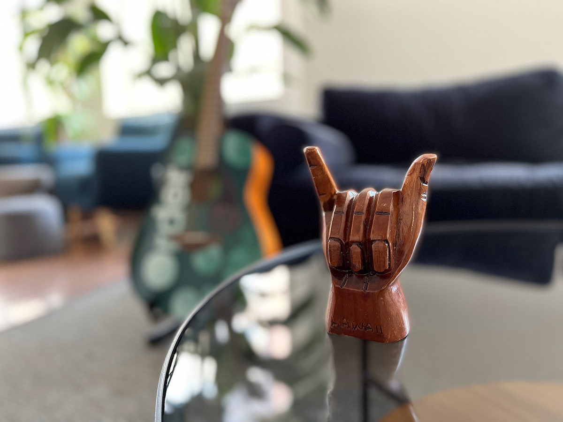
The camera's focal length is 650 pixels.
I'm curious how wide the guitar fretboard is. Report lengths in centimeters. 5 cm
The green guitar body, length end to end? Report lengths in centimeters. 49 cm
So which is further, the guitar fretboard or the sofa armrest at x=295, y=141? The sofa armrest
